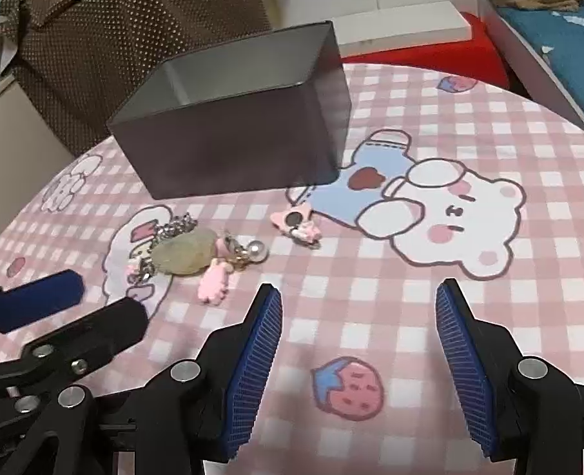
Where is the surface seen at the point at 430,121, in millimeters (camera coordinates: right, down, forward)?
(93, -79, 251)

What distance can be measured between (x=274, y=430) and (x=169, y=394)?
92mm

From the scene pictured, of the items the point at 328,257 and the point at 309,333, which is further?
the point at 328,257

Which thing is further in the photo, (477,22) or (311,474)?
(477,22)

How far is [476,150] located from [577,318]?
123mm

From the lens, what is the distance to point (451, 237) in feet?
0.61

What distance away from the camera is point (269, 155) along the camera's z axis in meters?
0.23

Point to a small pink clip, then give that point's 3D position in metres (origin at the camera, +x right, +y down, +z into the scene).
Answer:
(298, 225), at (0.003, -0.006, 0.216)

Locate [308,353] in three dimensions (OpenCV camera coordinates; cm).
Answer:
(0.6, 5.1, 17.2)

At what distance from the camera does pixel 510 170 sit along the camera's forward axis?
7.93 inches

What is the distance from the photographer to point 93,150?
1.265ft

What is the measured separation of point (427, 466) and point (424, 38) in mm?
1223

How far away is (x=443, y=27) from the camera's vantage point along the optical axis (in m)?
1.05

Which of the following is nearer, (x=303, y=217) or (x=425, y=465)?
(x=425, y=465)

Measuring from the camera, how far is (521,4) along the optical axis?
0.92 meters

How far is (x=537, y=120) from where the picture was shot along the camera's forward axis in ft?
0.72

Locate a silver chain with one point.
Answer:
(173, 228)

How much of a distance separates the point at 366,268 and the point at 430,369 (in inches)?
2.39

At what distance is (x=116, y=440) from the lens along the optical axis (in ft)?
0.24
